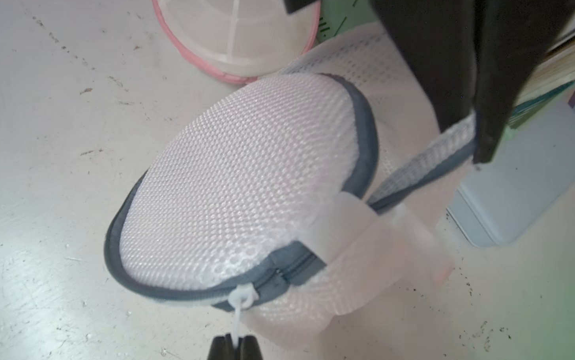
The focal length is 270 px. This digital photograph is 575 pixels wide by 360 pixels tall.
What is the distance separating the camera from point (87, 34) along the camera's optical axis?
23.5cm

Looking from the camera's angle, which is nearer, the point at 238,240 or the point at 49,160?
the point at 238,240

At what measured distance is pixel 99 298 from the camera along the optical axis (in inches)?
6.85

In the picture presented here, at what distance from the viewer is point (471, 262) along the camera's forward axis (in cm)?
29.9

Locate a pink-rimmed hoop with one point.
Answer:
[230, 24]

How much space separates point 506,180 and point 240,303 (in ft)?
1.038

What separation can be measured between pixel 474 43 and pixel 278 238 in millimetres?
78

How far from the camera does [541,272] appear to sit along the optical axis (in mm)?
325

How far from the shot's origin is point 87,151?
0.202 m

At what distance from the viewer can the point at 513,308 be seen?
29.9cm

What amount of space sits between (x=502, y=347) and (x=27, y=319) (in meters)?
0.408

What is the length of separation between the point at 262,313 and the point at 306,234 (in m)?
0.033

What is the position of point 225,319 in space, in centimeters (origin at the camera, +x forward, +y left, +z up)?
(20.1, 5.0, -10.4)

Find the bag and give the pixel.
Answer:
(236,194)

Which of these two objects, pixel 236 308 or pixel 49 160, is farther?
pixel 49 160

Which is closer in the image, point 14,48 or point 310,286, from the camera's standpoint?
point 310,286

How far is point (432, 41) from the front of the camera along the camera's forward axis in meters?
0.091

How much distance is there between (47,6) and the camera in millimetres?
230

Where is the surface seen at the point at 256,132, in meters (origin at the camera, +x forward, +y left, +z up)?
(0.120, 0.015, 0.020)
